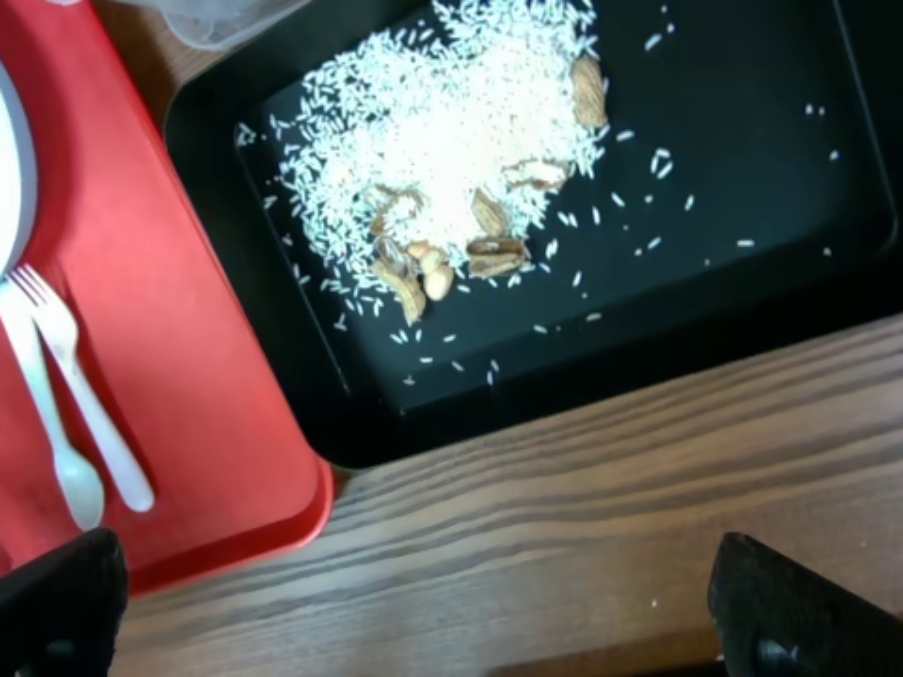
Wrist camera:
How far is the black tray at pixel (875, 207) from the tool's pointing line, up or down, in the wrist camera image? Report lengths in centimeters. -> up by 2.0
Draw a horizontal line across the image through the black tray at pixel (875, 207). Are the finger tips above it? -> no
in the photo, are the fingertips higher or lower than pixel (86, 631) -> higher
